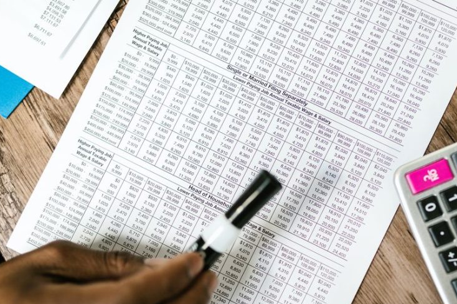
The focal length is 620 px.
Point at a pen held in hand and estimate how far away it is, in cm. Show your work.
Pixel: (235, 218)
Edge pixels: (204, 269), (273, 176)
Size in the image = √((273 - 204)² + (269 - 176)²) = 116 px
Physical size ≈ 6.5 cm
Distance from the camera = focal length · physical size / size in the image = 620 · 6.5 / 116 = 34.7 cm
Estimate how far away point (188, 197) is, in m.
0.40
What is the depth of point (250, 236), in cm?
39.9
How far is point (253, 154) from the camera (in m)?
0.40
